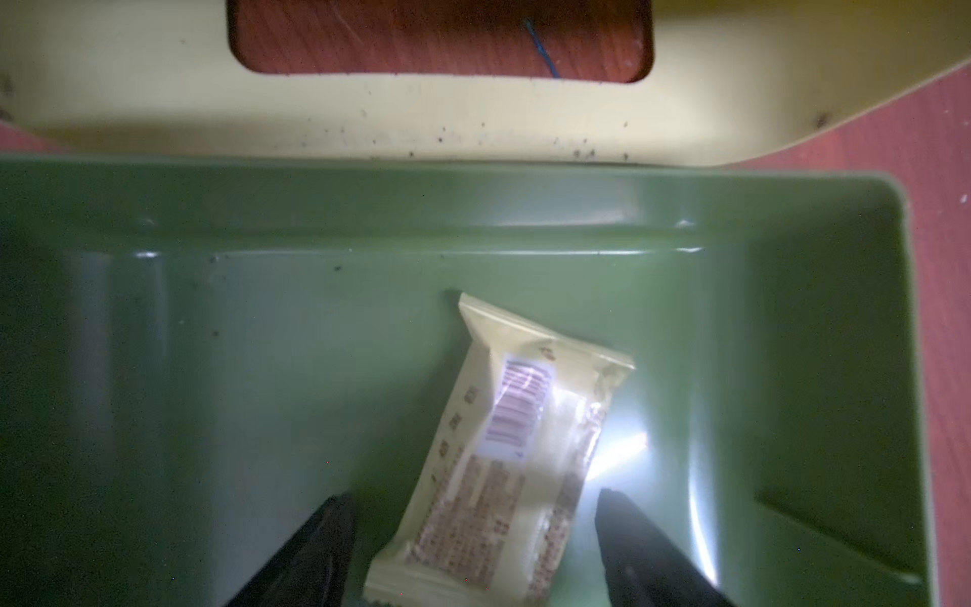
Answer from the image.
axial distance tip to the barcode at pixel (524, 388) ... 15 mm
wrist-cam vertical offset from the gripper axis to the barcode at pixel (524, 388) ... up 24 mm
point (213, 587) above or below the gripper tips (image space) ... below
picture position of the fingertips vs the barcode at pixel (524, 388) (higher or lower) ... lower
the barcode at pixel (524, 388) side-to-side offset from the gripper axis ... right 13 mm
